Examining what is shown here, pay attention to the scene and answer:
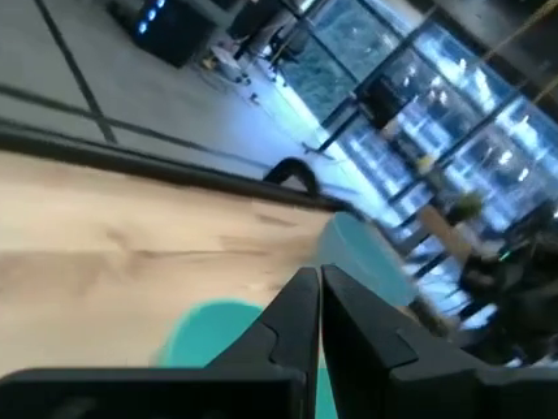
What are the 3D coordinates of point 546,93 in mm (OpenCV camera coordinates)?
(2573, -1118, 4025)

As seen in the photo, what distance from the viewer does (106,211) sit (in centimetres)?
35.8

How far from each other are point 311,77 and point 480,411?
5058 mm

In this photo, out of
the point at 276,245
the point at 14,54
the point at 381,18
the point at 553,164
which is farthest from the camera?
the point at 381,18

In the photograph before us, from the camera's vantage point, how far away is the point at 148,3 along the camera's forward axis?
3.130m

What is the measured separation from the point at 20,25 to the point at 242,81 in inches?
100.78

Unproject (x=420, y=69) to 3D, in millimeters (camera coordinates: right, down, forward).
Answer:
(1484, -1465, 4410)

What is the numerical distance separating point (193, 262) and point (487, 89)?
455.1 cm

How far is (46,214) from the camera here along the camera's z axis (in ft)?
1.013

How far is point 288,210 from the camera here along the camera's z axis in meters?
0.671

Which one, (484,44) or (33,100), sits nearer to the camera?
(33,100)

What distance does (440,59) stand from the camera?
4351 millimetres

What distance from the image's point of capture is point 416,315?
0.752m

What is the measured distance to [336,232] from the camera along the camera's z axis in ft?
1.674

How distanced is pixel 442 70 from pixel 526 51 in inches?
30.68

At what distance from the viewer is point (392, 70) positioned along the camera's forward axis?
14.796 feet

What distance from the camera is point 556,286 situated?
0.524m

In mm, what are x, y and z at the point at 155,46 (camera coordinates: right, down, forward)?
(-969, -1278, 3287)

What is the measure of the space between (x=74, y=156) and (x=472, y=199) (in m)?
2.330

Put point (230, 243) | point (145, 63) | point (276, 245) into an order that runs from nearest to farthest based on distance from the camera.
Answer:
1. point (230, 243)
2. point (276, 245)
3. point (145, 63)

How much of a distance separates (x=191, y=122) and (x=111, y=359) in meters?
2.826

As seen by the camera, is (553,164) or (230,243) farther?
(553,164)
